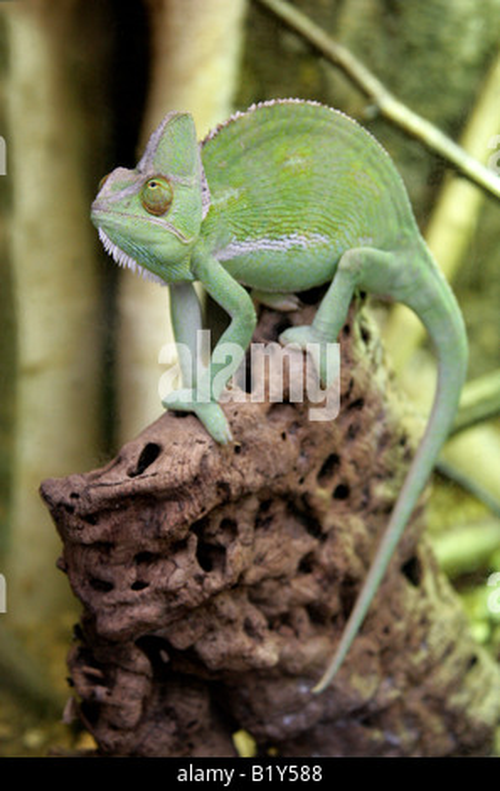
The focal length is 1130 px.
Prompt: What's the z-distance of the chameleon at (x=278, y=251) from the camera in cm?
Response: About 48.9 cm from the camera.

